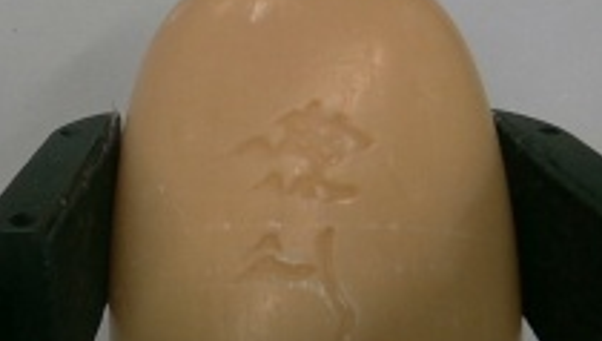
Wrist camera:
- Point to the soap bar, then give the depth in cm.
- (316, 207), 7.2 centimeters
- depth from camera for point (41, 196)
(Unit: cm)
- It's 7.0 centimeters away.
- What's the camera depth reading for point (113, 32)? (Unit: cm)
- I'd estimate 15.7 centimeters.
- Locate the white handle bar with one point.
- I don't see the white handle bar anywhere in the frame.
